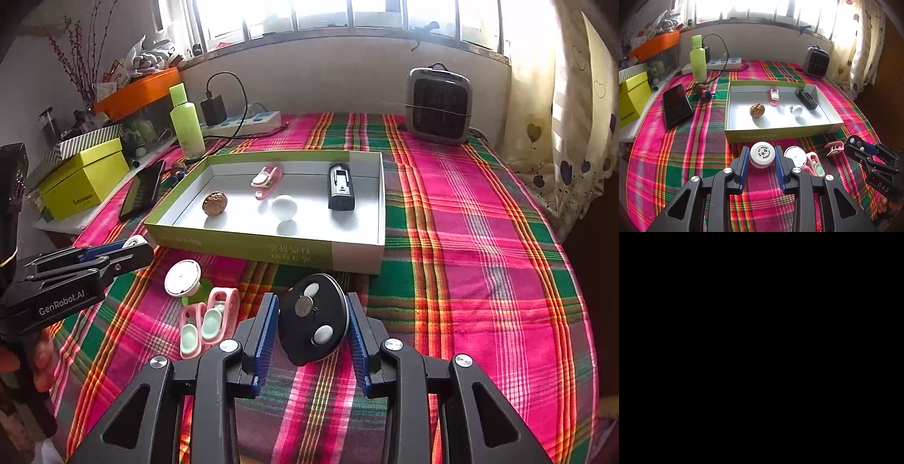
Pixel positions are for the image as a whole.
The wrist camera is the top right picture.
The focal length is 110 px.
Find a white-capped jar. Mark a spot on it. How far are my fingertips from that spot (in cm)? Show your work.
Where the fingertips would meet: pixel (761, 149), depth ≈ 13.1 cm
White-capped jar: pixel (762, 156), depth ≈ 10.9 cm
Ahead = object depth − fingertip depth = 10.9 − 13.1 = -2.2 cm
Right of the fingertips ≈ 0.1 cm
Down from the fingertips ≈ 0.2 cm
Total distance = √(ahead² + right² + down²) = √((-2.2)² + 0.1² + 0.2²) = 2.2 cm
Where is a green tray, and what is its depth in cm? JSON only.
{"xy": [779, 136], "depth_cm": 18.0}
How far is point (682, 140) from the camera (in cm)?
16.5
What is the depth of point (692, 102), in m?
0.23
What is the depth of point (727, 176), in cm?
7.1
